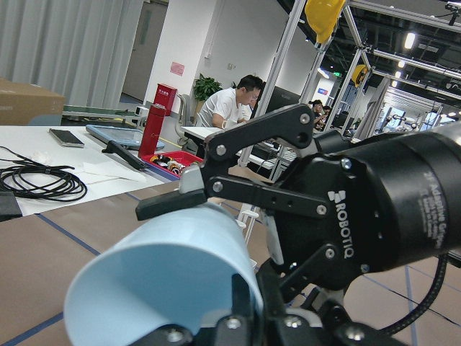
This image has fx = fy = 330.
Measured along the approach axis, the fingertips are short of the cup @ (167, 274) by 2.5 centimetres.
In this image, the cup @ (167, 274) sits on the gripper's left.
